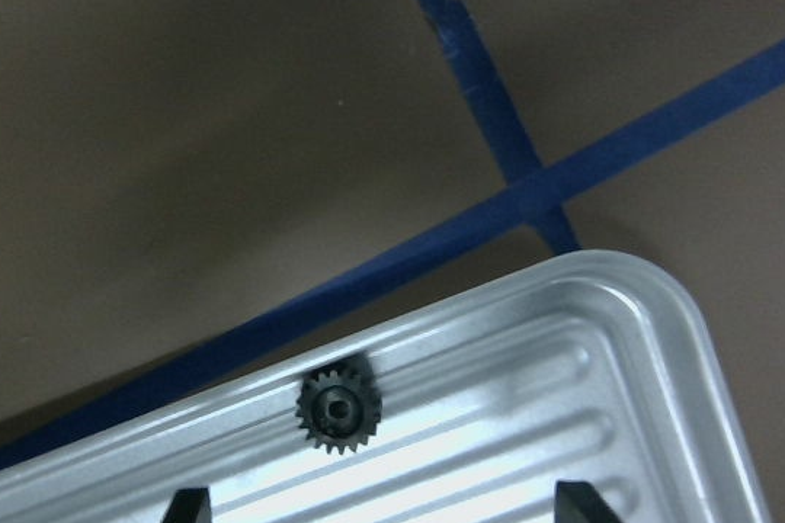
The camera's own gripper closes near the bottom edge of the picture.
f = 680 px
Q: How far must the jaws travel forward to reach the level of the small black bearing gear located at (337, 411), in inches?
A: 0.5
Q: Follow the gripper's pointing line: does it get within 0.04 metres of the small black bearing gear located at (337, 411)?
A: Yes
